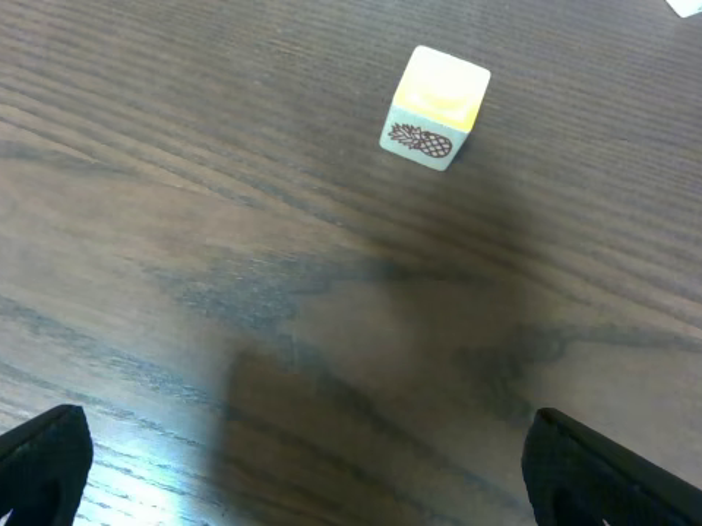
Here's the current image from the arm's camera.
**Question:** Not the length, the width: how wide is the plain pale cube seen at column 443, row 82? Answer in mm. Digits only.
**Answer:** 30

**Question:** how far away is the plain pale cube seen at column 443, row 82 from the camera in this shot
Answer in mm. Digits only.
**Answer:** 171

